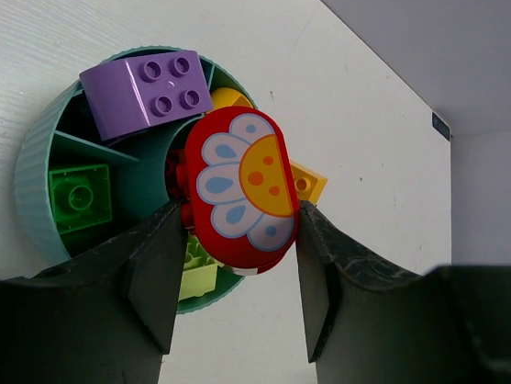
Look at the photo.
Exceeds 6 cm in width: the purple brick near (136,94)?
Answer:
nope
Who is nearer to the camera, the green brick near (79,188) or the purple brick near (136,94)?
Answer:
the purple brick
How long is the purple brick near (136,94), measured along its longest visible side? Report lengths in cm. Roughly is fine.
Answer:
approx. 6 cm
